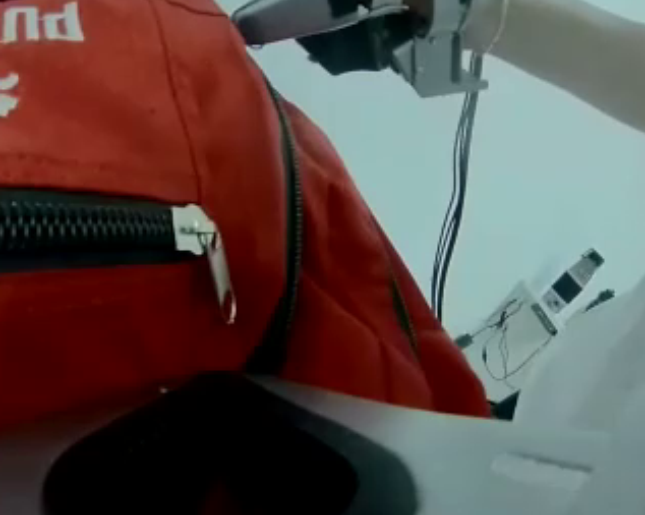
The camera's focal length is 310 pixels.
- farthest of pixel (479, 117) and pixel (438, 202): Pixel (438, 202).
- pixel (479, 139) z-depth: 0.93 meters.
- sensor-to-pixel (416, 243) distance: 1.13 meters.
